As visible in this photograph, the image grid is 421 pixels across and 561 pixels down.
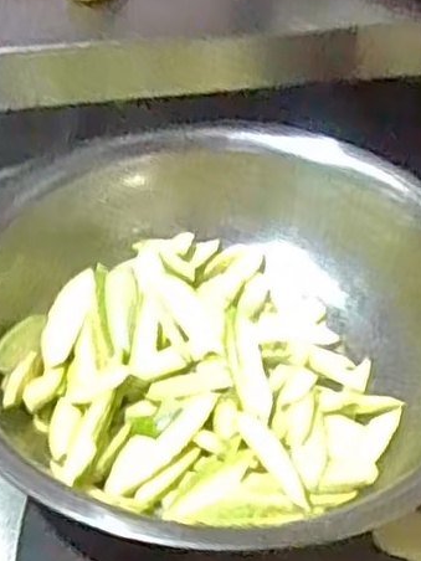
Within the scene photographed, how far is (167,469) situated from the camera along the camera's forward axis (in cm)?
47.4

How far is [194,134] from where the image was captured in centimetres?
60.0

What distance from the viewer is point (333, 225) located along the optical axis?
1.958ft

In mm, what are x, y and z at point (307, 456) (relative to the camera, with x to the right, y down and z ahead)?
(57, 103, 475)

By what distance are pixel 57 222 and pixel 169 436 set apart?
0.713 ft

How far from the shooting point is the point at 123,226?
24.80 inches

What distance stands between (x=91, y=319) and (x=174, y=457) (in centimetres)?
11.1

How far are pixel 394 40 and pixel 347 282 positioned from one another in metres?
0.162

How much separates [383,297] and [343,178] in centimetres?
8.7

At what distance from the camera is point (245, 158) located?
0.599m

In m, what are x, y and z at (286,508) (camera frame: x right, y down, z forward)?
(0.042, 0.127, 0.448)

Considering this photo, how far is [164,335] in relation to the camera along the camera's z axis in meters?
0.517

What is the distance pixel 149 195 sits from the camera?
2.016 feet

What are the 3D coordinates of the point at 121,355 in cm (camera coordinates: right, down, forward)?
(-5.4, 4.7, 50.8)

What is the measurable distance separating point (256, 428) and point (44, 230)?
0.826 feet

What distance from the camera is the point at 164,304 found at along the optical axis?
0.530 meters

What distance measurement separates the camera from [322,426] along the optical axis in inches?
19.56
